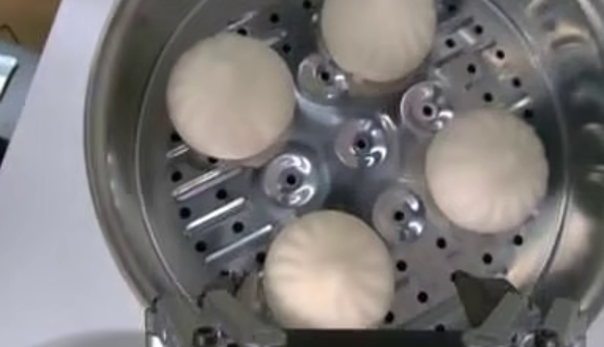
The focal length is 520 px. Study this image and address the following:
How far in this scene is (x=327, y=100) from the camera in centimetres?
33.9

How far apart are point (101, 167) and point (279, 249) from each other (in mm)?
100

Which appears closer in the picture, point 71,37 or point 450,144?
point 450,144

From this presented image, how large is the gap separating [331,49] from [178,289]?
0.174 metres

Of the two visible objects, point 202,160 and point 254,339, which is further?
point 202,160

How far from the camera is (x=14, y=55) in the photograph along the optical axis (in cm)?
105.5

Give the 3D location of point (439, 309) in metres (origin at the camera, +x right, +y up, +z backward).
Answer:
(0.085, -0.084, -0.317)

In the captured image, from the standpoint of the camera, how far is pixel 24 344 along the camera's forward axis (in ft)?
1.451

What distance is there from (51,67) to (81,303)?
0.220 meters

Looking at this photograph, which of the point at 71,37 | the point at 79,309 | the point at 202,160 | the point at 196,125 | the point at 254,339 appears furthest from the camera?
the point at 71,37

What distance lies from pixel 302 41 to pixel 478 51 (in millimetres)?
122

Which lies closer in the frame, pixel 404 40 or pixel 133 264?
pixel 133 264

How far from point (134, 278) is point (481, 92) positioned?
0.244m

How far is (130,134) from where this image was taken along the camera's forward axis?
303 millimetres

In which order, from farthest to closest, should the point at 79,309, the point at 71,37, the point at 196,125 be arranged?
the point at 71,37 → the point at 79,309 → the point at 196,125

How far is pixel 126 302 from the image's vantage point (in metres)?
0.453

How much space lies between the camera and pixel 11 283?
1.484ft

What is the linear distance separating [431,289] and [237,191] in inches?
5.33

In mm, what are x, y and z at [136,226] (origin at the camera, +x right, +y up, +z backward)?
(-88, -28, -282)

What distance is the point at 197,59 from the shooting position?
30.3cm

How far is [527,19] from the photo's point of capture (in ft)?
1.085

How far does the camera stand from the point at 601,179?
0.948ft

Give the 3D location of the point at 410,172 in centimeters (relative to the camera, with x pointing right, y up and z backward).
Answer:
(7.1, 0.1, -33.2)
